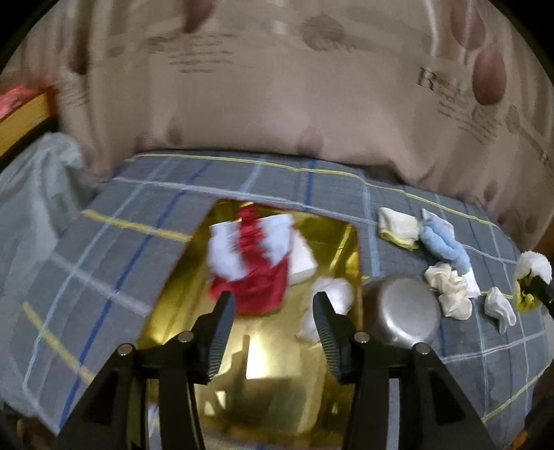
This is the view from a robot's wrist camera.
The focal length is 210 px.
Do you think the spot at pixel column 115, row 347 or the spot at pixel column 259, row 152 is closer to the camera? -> Of the two, the spot at pixel column 115, row 347 and the spot at pixel column 259, row 152, the one nearest the camera is the spot at pixel column 115, row 347.
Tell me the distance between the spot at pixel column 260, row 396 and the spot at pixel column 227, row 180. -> Measured in 3D, the distance from the spot at pixel column 260, row 396 to the spot at pixel column 227, row 180 is 330 millimetres.
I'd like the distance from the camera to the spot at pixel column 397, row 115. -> From the lens, the spot at pixel column 397, row 115 is about 303 millimetres away.
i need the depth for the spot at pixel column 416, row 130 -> The z-distance from the camera to the spot at pixel column 416, row 130 is 308 millimetres.
